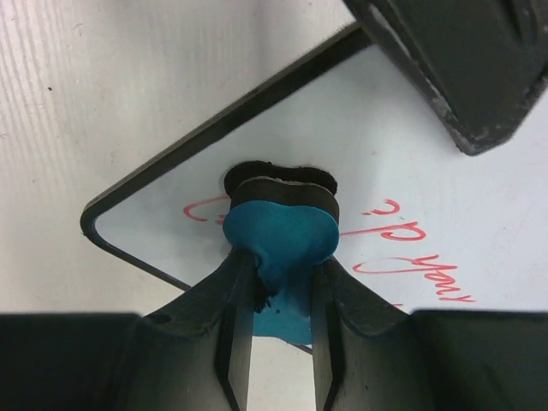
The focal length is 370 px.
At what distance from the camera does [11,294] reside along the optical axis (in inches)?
8.19

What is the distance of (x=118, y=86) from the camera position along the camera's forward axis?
0.648 ft

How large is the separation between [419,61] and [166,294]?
0.206 metres

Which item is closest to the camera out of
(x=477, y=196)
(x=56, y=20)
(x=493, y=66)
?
(x=493, y=66)

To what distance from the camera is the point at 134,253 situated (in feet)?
0.541

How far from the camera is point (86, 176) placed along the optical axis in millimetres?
204

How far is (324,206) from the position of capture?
0.380ft

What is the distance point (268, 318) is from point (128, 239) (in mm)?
68

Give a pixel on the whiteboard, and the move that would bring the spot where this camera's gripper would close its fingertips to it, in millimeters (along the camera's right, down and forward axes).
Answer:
(545, 197), offset (93, -21, -24)

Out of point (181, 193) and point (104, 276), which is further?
point (104, 276)

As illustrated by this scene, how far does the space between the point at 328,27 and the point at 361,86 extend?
0.484 feet

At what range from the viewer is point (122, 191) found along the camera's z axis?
13.9 centimetres

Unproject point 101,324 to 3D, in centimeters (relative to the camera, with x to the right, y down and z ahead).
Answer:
(-1.5, 1.1, 3.3)

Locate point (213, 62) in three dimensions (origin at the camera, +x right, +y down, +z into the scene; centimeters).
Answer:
(-3.4, -8.0, 20.9)

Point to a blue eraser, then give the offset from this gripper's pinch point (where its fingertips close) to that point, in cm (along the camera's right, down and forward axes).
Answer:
[282, 232], offset (-0.1, -1.0, -3.2)

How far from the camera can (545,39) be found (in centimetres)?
7.5

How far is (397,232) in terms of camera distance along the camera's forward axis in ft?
0.474

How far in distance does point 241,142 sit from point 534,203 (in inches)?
4.18

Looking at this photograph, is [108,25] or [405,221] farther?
[108,25]
